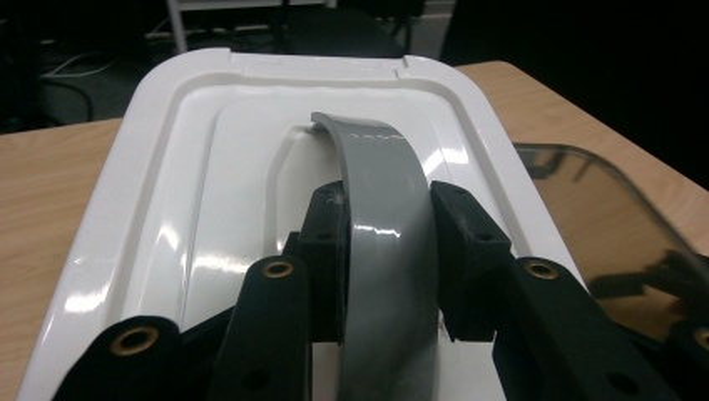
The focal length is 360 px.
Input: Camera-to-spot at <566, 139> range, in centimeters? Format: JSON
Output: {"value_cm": 52.7}
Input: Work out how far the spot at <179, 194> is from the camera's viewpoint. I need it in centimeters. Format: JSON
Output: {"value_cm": 13.2}
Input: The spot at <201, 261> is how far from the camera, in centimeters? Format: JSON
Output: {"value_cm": 11.4}
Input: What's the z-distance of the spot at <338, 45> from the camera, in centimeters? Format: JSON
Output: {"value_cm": 109.5}
